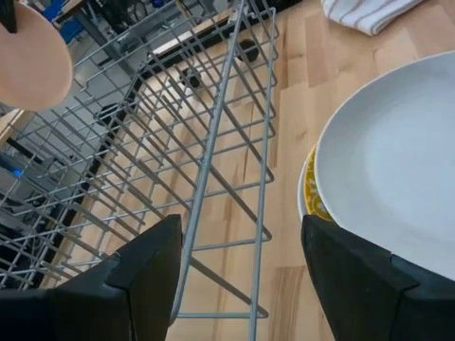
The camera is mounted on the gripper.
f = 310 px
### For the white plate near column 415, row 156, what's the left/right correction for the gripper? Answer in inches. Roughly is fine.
About 6 inches to the right.

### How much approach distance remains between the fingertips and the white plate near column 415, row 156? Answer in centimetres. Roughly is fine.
13 centimetres from the fingertips.

